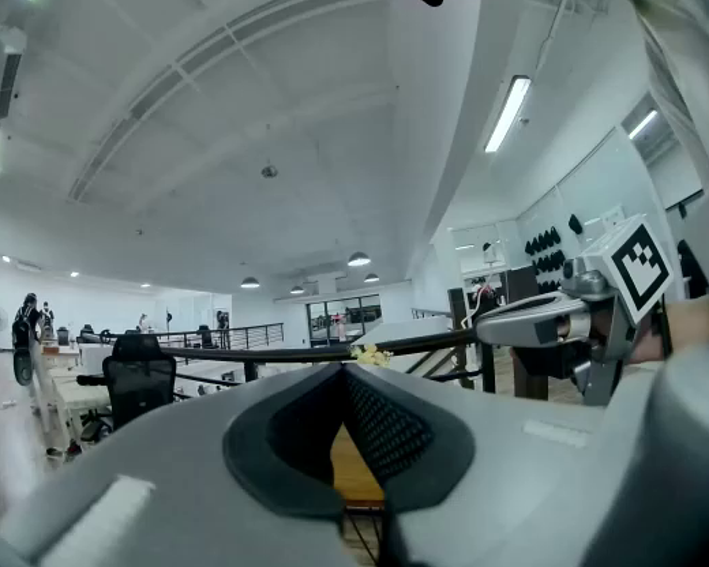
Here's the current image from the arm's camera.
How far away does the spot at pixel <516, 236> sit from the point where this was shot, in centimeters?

325.5 cm

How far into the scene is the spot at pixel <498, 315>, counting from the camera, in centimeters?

18.4 cm

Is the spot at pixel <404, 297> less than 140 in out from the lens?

No

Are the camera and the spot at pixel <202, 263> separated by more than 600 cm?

No

